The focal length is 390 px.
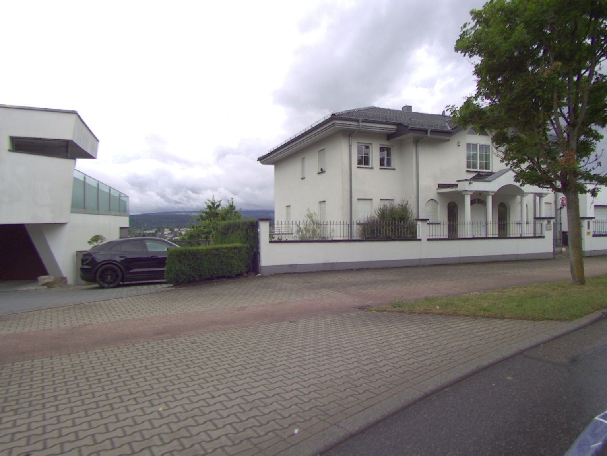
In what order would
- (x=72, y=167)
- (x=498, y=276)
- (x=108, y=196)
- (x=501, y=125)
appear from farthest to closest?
(x=108, y=196), (x=72, y=167), (x=498, y=276), (x=501, y=125)

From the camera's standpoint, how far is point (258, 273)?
1360 centimetres

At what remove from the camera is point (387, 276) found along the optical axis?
12756 mm

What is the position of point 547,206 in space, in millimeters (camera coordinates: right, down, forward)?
(15954, -1372, 26317)

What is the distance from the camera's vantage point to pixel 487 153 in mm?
23456

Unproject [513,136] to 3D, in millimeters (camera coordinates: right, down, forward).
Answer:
(5864, -2451, 11182)

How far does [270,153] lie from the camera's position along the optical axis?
28443 millimetres

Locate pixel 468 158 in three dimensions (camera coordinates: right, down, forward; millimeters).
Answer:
(9288, -3792, 22539)

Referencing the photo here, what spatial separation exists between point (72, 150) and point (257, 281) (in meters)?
13.7

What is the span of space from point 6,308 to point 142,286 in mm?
4333

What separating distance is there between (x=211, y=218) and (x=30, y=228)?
1339 centimetres

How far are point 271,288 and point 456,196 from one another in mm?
15061

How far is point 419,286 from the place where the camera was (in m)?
11.0

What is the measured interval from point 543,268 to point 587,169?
538 centimetres

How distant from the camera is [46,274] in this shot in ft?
59.0

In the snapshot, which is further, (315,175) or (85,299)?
(315,175)

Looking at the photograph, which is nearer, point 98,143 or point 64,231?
point 64,231

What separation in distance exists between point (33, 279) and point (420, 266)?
1710 centimetres

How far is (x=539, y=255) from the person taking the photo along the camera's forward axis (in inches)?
684

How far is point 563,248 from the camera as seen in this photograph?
2143 cm

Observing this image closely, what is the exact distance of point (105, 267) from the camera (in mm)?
12388

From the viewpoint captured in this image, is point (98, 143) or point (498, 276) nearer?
point (498, 276)

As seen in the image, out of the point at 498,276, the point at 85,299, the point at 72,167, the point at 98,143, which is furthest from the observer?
the point at 98,143
